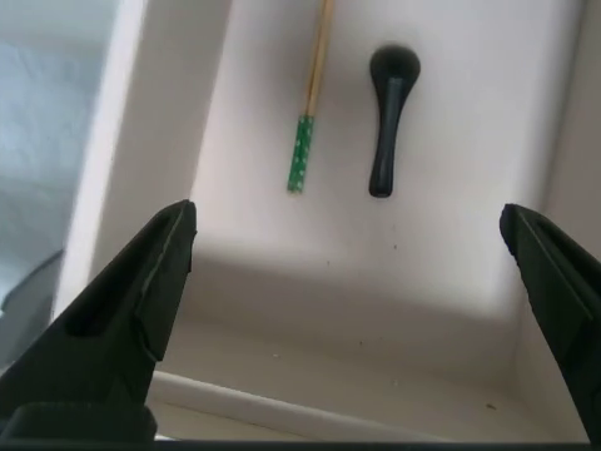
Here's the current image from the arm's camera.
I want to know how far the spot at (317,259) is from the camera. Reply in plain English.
It's 409 millimeters away.
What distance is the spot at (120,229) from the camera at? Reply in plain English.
Looks like 298 millimeters.
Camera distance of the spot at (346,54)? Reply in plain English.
404 millimeters.
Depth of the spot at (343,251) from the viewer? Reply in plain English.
Somewhere near 407 millimeters.
